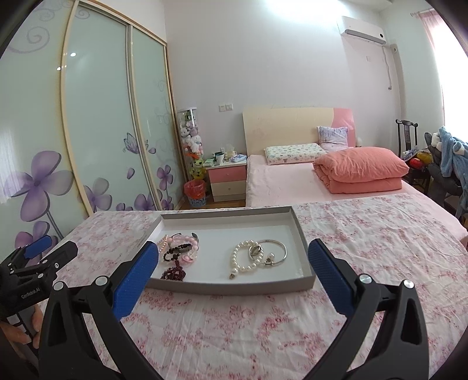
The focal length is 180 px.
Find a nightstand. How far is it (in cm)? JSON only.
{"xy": [228, 178], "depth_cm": 210.6}
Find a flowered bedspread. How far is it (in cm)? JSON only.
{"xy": [190, 337], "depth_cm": 17.6}
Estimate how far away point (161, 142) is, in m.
1.89
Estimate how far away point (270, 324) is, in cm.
18.5
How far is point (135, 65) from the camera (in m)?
1.27
